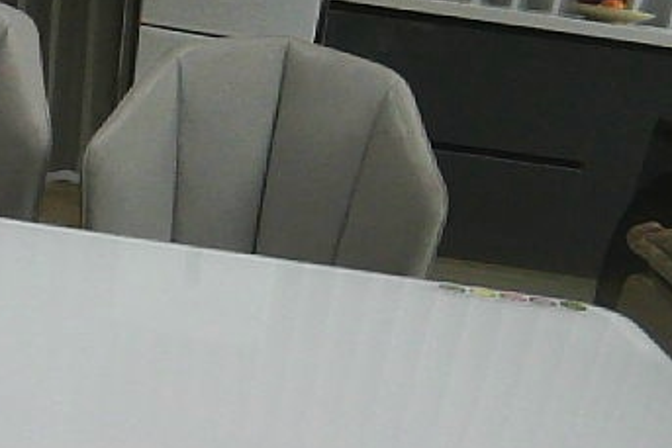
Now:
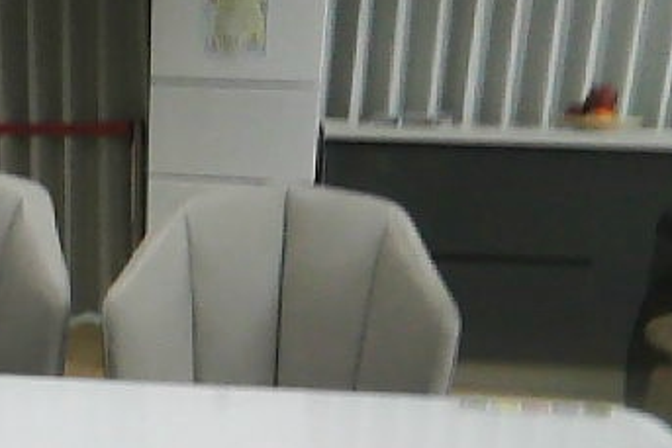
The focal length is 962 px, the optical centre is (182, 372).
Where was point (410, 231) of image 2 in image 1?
[408, 104]
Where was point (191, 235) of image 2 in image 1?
[182, 85]
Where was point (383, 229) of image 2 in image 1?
[381, 99]
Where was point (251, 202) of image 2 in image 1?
[249, 55]
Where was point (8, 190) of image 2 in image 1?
out of view
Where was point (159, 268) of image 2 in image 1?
[146, 119]
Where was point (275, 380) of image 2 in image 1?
[254, 248]
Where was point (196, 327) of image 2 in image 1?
[178, 185]
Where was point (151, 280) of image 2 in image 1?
[136, 130]
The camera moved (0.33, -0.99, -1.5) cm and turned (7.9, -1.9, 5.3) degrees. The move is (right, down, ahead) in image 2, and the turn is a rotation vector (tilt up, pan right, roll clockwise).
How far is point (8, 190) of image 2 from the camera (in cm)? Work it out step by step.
In image 1: out of view, so can't triangulate
Estimated depth ≈ 145.2 cm
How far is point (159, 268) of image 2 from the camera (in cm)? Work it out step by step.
In image 1: (146, 119)
Lens distortion: small
Corrected for the turn = (146, 119) rotated by (-7.9, 1.9, -5.3) degrees = (162, 260)
Shift in y = 260 - 268 = -8 px, too small to triangulate
Estimated depth ≈ 134.2 cm
